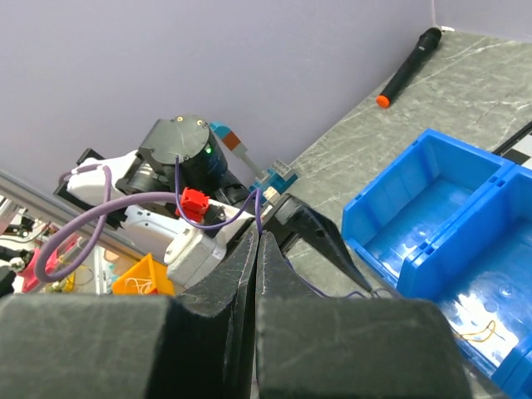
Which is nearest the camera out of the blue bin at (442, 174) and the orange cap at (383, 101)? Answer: the blue bin
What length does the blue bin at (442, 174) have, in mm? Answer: approximately 244 mm
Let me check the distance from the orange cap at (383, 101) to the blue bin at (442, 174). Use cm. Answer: approximately 26.5 cm
